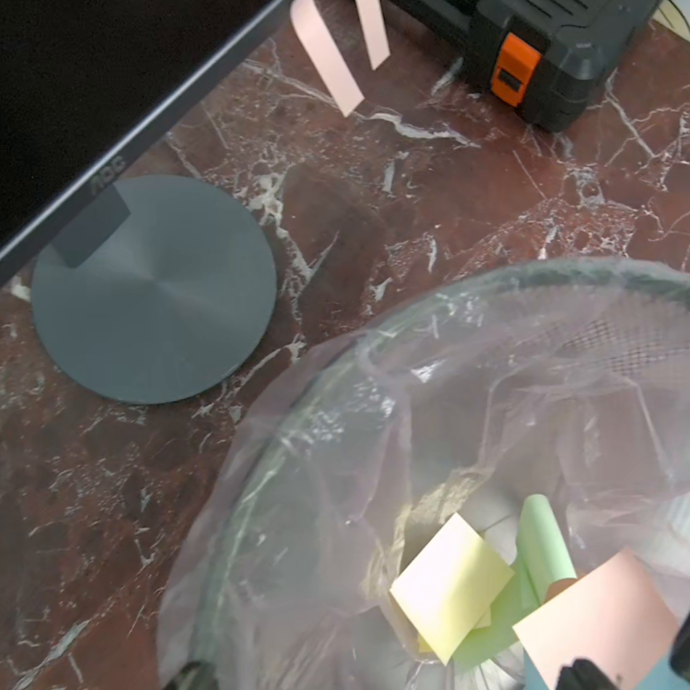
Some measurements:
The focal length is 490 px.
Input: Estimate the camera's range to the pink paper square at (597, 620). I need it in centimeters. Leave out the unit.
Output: 25
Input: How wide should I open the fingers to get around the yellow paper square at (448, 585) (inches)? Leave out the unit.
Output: 3
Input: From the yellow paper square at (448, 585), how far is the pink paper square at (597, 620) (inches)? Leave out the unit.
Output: 4
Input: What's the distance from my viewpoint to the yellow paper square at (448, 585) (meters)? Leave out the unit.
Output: 0.31
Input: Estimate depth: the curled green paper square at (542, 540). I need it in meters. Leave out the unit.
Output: 0.28
